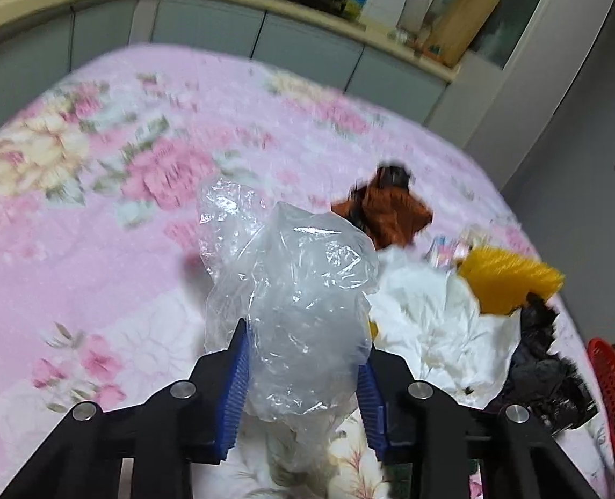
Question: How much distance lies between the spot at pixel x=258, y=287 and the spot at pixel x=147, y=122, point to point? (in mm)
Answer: 231 millimetres

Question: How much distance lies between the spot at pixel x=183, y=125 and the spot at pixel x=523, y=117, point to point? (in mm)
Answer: 1170 millimetres

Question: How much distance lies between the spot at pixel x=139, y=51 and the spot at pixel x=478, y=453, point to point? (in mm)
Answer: 516 millimetres

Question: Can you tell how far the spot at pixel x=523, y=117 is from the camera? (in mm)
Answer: 938 millimetres

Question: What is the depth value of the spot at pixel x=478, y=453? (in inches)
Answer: 2.4 inches

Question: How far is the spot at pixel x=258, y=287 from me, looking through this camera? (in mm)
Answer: 113 millimetres

